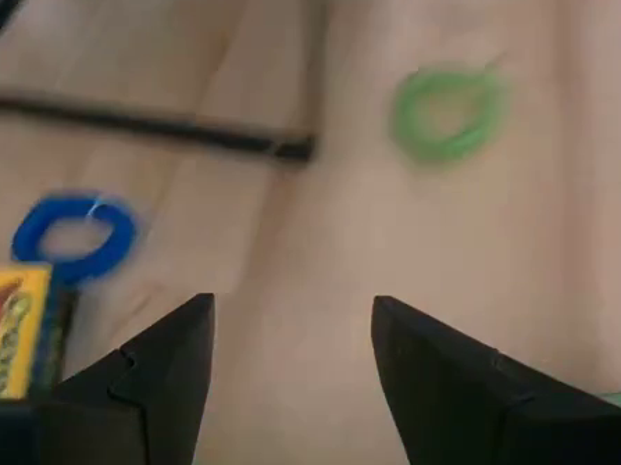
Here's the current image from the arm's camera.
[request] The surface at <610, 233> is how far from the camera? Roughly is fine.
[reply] about 20 cm
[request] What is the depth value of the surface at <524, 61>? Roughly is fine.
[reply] about 25 cm
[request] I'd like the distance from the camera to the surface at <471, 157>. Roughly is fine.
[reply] about 22 cm
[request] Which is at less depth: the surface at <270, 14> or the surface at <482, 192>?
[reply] the surface at <482, 192>
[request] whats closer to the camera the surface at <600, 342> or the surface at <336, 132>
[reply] the surface at <600, 342>
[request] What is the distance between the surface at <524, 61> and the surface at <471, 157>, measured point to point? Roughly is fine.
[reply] about 7 cm
